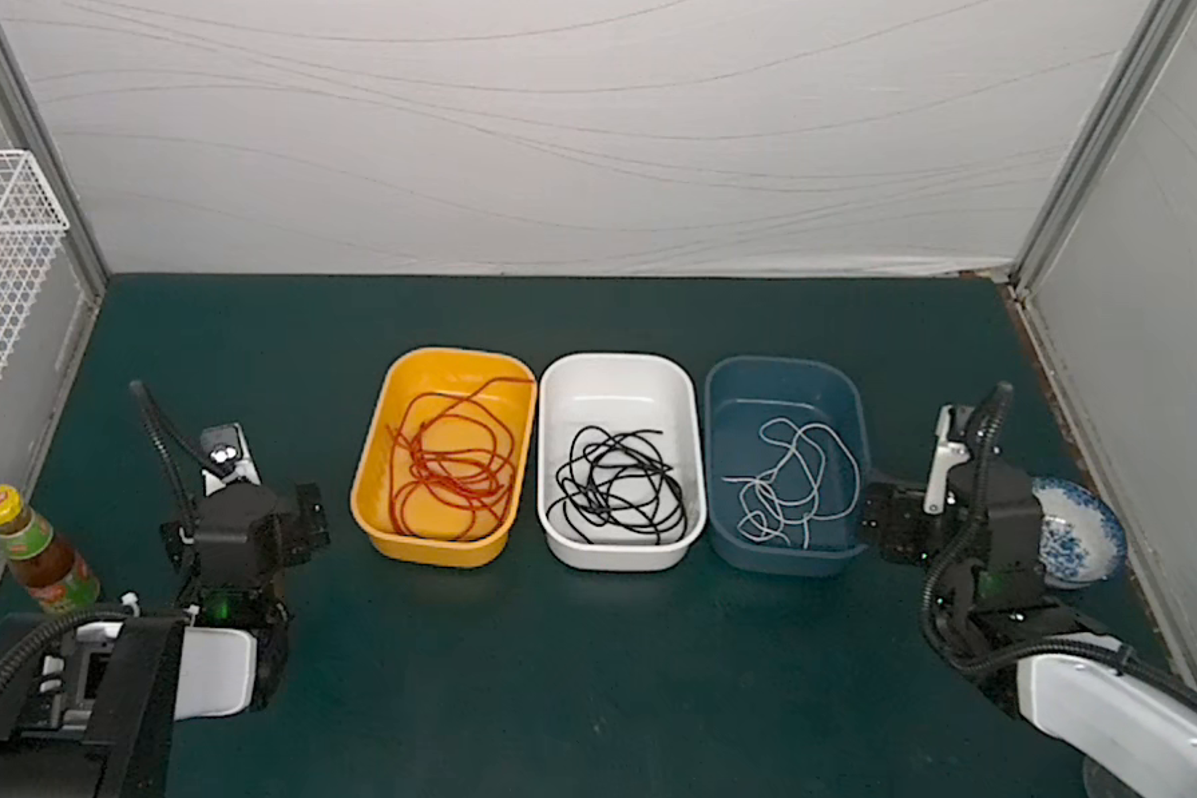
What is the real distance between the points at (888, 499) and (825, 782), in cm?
25.5
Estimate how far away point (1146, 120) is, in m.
1.05
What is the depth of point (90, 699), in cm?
51.9
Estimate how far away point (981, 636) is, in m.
0.67
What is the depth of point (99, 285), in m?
1.24
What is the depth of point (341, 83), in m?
1.07
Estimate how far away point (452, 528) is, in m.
1.00
